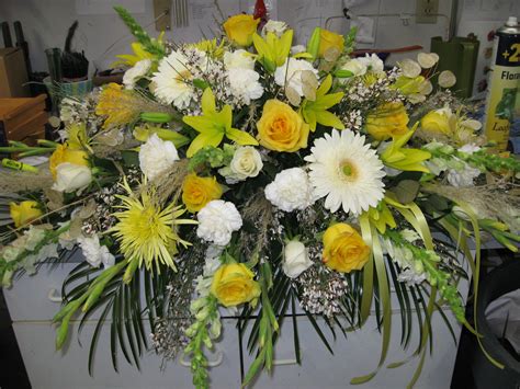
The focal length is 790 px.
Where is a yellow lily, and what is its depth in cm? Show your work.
Position in the image: (214, 126)
Endpoints: (184, 116), (257, 144)
Size in pixels = √((257 - 184)² + (144 - 116)²) = 78 px
Physical size ≈ 11.2 cm
Depth = focal length · physical size / size in pixels = 790 · 11.2 / 78 = 113.4 cm
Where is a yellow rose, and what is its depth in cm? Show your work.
Position in the image: (281, 127)
Endpoints: (263, 105), (301, 147)
Size in pixels = √((301 - 263)² + (147 - 105)²) = 57 px
Physical size ≈ 8.0 cm
Depth = focal length · physical size / size in pixels = 790 · 8.0 / 57 = 110.9 cm
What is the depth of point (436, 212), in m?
1.22
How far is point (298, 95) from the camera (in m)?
1.15
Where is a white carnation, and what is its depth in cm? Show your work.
Position in the image: (157, 157)
Endpoints: (147, 175), (166, 140)
Size in pixels = √((166 - 147)² + (175 - 140)²) = 40 px
Physical size ≈ 5.8 cm
Depth = focal length · physical size / size in pixels = 790 · 5.8 / 40 = 114.5 cm
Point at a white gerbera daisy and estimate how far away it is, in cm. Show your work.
Position in the image: (346, 172)
Endpoints: (325, 134), (368, 208)
Size in pixels = √((368 - 325)² + (208 - 134)²) = 86 px
Physical size ≈ 12.2 cm
Depth = focal length · physical size / size in pixels = 790 · 12.2 / 86 = 112.1 cm
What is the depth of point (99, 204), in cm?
123.2
